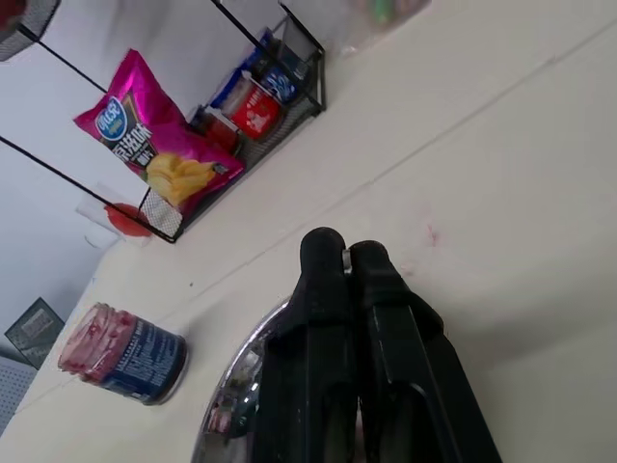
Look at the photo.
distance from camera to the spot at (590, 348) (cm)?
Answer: 11.3
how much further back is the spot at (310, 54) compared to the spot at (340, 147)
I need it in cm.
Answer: 16.7
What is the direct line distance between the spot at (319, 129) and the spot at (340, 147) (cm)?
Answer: 6.5
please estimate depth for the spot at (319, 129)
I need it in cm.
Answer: 37.9
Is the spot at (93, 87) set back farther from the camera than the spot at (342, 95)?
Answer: yes
